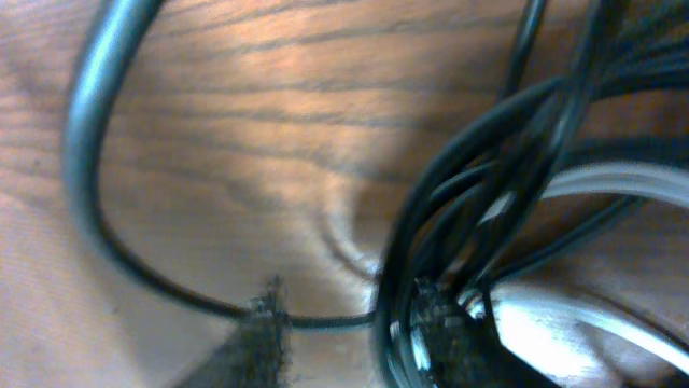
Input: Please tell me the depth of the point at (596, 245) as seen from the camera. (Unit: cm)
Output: It's roughly 9.5 centimeters from the lens.
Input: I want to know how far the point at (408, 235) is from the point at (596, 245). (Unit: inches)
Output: Around 2.0 inches.
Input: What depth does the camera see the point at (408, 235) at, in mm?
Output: I'd estimate 111 millimeters.
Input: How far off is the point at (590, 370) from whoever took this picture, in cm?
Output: Around 9.9 centimeters.
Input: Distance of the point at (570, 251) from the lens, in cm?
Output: Depth: 9.8 centimeters.
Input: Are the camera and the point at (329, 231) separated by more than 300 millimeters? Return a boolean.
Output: false
